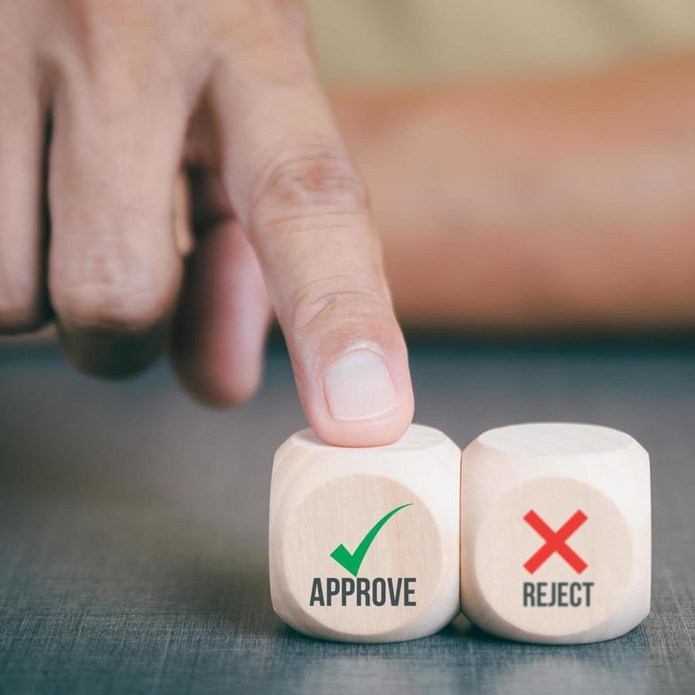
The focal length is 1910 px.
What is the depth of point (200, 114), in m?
0.345
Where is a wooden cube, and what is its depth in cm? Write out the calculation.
Position in the image: (556, 533)
Endpoints: (551, 422), (560, 643)
Apparent span = sqrt((560 - 551)**2 + (643 - 422)**2) = 221 px
True span ~ 3.3 cm
Distance = focal length * true span / apparent span = 1910 * 3.3 / 221 = 28.5 cm
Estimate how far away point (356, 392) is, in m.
0.291
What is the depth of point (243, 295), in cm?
36.5
